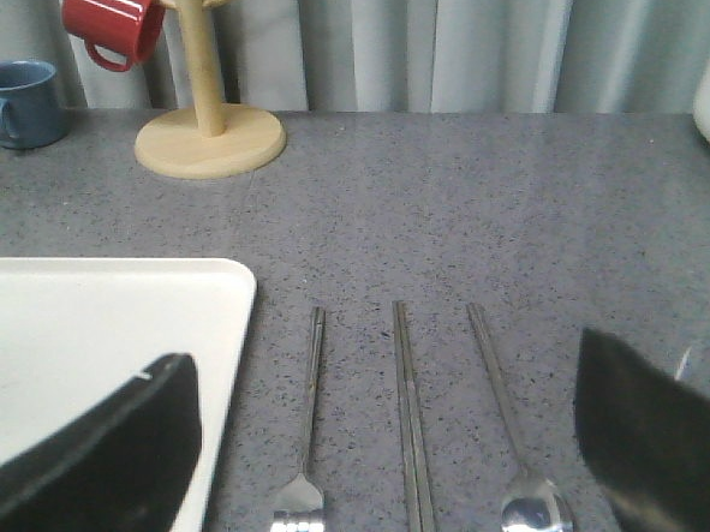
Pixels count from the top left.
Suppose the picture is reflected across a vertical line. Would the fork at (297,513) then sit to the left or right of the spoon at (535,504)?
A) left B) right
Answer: B
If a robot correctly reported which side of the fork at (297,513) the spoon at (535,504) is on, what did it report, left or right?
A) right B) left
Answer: A
